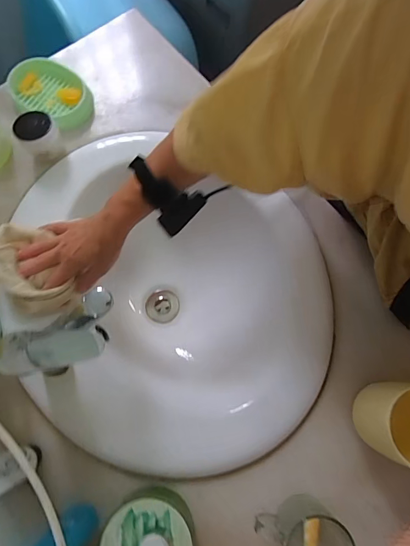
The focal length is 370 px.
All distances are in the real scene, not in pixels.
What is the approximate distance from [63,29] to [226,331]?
95.3cm

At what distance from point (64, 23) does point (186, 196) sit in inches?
33.41

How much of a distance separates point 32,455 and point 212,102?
0.456 metres

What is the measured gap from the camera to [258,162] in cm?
36.5

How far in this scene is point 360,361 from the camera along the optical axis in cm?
51.6

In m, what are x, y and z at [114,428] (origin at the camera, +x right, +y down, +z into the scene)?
(-0.113, 0.193, 0.475)

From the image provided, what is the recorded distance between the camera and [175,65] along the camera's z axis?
0.645 metres

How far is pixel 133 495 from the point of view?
0.470 meters

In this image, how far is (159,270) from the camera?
0.684 m

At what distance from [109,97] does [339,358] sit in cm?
54.9

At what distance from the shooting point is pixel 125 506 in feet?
1.429

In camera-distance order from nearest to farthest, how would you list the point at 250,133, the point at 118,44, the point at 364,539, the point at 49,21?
the point at 250,133 → the point at 364,539 → the point at 118,44 → the point at 49,21

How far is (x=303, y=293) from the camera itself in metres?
0.544

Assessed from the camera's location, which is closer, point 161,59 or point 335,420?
point 335,420

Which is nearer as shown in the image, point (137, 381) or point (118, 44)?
point (137, 381)

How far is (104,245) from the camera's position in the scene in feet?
1.526

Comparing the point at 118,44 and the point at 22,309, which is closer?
the point at 22,309

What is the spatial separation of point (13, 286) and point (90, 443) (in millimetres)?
219

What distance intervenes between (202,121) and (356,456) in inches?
17.67

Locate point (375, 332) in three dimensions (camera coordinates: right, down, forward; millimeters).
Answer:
(238, 82, 524)

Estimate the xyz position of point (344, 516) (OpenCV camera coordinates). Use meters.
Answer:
(0.169, 0.293, 0.463)

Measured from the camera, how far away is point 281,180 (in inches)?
14.79

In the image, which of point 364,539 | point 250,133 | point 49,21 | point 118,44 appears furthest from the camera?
point 49,21
